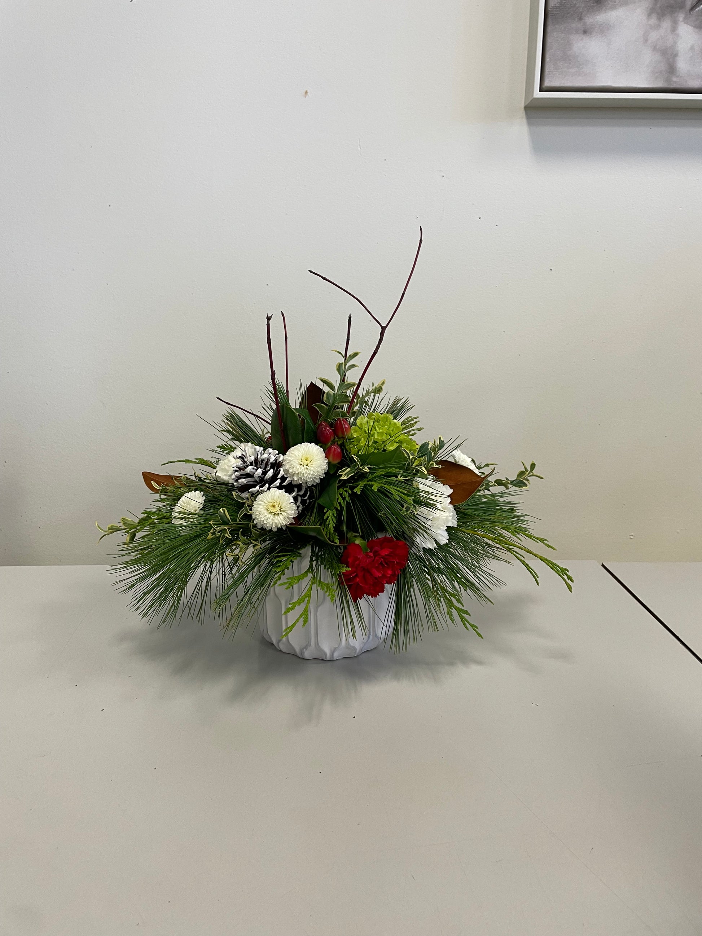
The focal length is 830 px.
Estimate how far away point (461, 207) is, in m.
1.228
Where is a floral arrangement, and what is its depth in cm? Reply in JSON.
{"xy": [328, 509], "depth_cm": 80.6}
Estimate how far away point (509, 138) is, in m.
1.206
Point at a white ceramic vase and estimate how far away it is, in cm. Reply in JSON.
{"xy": [322, 622], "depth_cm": 86.3}
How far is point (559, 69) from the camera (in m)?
1.143
